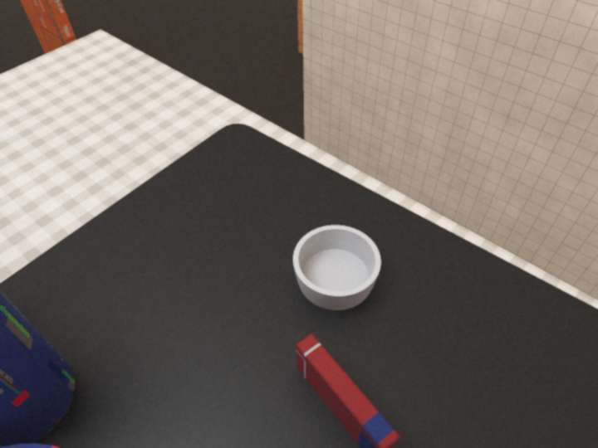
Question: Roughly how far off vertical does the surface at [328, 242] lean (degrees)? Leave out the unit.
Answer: 8

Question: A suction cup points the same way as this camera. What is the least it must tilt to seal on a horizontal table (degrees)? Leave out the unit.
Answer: 40

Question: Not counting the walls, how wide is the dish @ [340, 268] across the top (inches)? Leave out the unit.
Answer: 1.9

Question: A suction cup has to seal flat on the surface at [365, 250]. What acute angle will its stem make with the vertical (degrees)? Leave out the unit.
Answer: 83

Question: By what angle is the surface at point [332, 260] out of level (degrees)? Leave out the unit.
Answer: 0

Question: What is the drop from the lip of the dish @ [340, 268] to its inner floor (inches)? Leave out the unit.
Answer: 0.7

